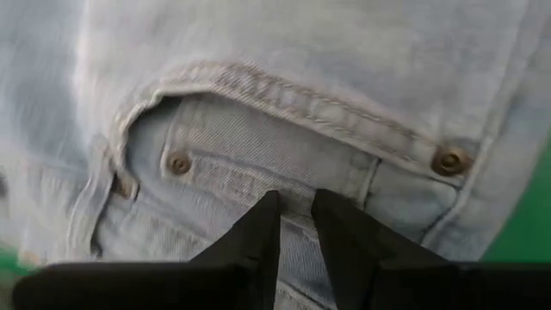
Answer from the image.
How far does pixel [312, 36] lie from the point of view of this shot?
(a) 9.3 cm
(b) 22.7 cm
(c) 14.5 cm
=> (a)
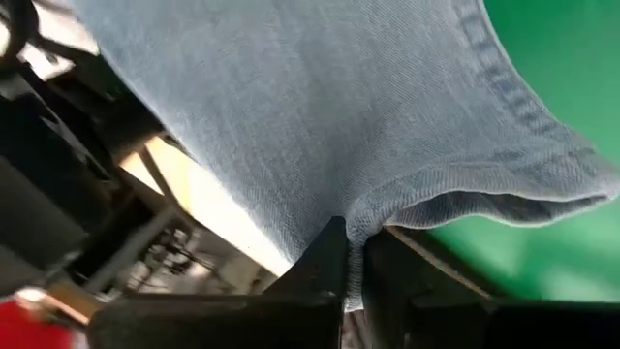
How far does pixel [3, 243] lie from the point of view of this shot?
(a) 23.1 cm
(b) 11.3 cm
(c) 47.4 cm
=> (b)
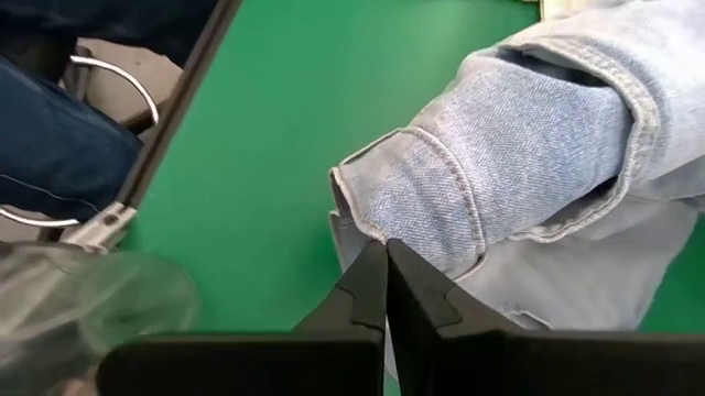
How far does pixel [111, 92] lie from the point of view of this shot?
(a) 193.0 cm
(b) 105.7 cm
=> (b)
